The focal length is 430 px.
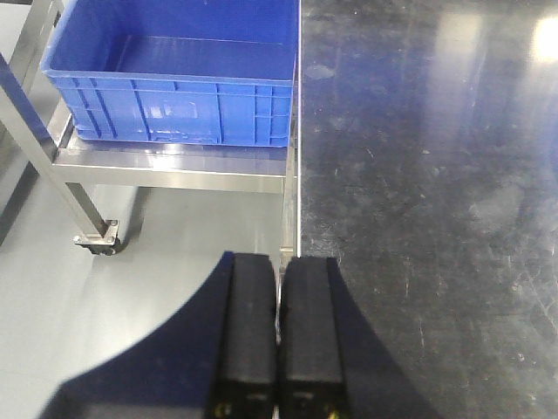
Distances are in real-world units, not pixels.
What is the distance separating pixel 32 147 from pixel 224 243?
553 mm

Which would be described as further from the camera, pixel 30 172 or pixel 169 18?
pixel 30 172

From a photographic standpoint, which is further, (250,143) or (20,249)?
(20,249)

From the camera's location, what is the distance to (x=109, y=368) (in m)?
0.070

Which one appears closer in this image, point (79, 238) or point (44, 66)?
point (44, 66)

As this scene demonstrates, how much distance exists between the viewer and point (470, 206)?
0.290 meters

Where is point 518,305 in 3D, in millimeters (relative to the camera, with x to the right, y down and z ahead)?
(145, 67, 254)

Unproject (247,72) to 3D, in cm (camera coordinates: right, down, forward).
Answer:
(-4.6, -25.4, 94.8)

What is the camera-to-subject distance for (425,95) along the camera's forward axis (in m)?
0.347

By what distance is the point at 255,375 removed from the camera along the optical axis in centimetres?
7.9

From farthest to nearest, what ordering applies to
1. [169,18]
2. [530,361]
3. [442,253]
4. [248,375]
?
1. [169,18]
2. [442,253]
3. [530,361]
4. [248,375]

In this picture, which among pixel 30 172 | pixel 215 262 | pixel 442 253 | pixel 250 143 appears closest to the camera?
pixel 442 253

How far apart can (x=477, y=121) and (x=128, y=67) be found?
2.626 feet

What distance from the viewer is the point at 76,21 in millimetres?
785

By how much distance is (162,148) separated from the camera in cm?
82.3

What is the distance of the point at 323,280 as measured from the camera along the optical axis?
0.107 metres

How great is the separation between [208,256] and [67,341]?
37.8 cm

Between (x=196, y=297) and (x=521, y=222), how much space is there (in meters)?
0.262

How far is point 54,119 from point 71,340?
1.704 feet

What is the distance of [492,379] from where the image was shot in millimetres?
231

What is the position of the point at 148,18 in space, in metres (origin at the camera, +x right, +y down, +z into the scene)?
(-0.267, -0.380, 0.976)

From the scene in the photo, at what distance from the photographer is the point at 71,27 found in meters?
0.766

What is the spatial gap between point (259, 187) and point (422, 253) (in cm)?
55.5
